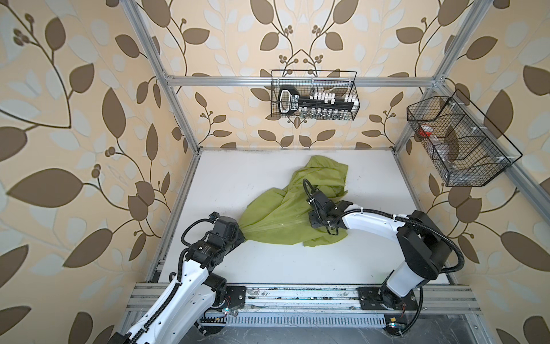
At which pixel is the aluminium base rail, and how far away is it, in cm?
(260, 299), 76.8 cm
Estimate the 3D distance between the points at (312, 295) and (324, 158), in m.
0.64
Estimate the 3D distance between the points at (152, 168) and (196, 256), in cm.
50.4
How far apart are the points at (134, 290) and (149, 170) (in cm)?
45.2
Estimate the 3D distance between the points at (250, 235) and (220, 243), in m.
0.27
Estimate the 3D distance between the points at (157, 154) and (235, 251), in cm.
54.4
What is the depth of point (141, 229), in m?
0.82
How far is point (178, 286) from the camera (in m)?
0.49
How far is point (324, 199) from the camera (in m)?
0.72
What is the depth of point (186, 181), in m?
1.15
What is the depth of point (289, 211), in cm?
89.2
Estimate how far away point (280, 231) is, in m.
0.88
